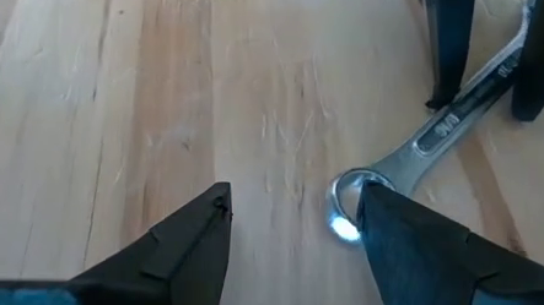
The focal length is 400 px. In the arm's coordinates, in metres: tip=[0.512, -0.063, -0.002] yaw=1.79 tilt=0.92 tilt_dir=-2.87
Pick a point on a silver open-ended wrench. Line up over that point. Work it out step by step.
Silver open-ended wrench: at (398, 172)
Going straight down, the gripper lands at: (302, 205)
Error right in the image ≈ 0.029 m
Error up in the image ≈ 0.009 m
Image right, in the arm's axes = (cos(yaw), sin(yaw)) = (cos(1.79), sin(1.79)) = (-0.217, 0.976)
Image up, in the arm's axes = (-sin(yaw), cos(yaw)) = (-0.976, -0.217)
Move = error right * image right + error up * image up = 0.029 * (-0.217, 0.976) + 0.009 * (-0.976, -0.217) = (-0.015, 0.026) m
Target = tip + move = (0.512, -0.063) + (-0.015, 0.026) = (0.497, -0.037) m
Distance to move = sqrt((-0.015)^2 + 0.026^2) = 0.030 m
Lined up before moving (within 0.02 m)? 0.030 >= 0.02, so no
